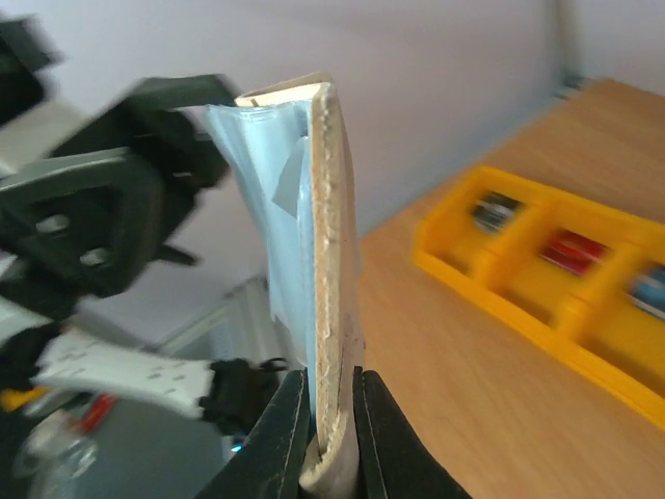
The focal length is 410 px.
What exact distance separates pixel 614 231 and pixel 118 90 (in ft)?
2.195

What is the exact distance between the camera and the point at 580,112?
698mm

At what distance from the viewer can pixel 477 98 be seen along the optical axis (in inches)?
29.73

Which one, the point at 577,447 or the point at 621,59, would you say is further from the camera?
the point at 621,59

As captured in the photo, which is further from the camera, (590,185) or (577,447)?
(590,185)

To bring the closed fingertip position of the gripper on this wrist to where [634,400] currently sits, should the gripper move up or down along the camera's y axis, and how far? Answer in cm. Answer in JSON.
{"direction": "down", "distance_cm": 11.8}

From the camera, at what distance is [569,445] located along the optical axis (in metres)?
0.430

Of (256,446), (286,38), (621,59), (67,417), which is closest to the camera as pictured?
(256,446)

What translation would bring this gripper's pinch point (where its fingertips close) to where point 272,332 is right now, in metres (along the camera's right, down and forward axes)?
(-0.103, 0.121, 0.644)

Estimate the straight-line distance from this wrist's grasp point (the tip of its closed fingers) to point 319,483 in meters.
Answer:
0.027

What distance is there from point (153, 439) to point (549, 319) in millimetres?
677

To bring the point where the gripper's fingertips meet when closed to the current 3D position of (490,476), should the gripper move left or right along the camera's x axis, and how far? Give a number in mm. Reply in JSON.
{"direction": "right", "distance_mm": 178}

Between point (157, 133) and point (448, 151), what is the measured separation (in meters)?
0.688

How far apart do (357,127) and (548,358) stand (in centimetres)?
46.4

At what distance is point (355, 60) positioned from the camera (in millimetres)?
644

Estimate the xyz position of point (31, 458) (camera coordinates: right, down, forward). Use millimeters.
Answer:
(-555, 396, 754)

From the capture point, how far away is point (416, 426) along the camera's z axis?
51.9cm

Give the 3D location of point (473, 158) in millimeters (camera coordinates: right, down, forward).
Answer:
(288, -177, 818)

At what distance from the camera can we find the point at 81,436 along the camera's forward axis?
0.799m

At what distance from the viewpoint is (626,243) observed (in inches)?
17.68

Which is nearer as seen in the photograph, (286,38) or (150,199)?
(150,199)

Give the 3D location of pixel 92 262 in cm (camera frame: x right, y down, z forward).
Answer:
(-10.6, 0.7, 18.2)

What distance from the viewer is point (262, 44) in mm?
586

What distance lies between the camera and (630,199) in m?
0.561

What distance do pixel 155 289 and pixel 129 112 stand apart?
647 millimetres

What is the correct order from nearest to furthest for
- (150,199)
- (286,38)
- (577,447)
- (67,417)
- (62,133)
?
1. (150,199)
2. (62,133)
3. (577,447)
4. (286,38)
5. (67,417)

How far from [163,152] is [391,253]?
53.7 cm
